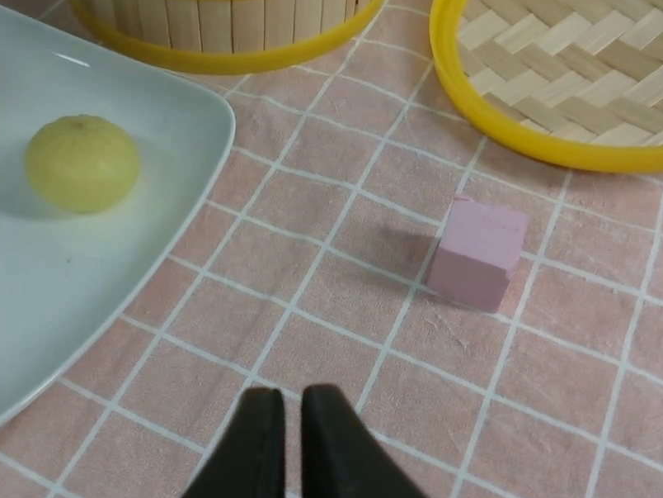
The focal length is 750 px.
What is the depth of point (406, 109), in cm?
43.4
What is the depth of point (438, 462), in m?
0.309
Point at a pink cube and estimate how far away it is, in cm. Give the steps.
Pixel: (479, 249)
Edge pixels: (462, 303), (493, 205)
Apparent size = sqrt((493 - 462)^2 + (303 - 205)^2) = 103 px
True size ≈ 4.7 cm
Distance = focal length * true size / apparent size = 750 * 4.7 / 103 = 34.2 cm
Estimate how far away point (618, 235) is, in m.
0.376
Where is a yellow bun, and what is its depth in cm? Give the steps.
Pixel: (83, 158)
Edge pixels: (32, 138), (131, 188)
Apparent size = sqrt((131 - 32)^2 + (188 - 138)^2) = 111 px
True size ≈ 5.2 cm
Distance = focal length * true size / apparent size = 750 * 5.2 / 111 = 35.1 cm
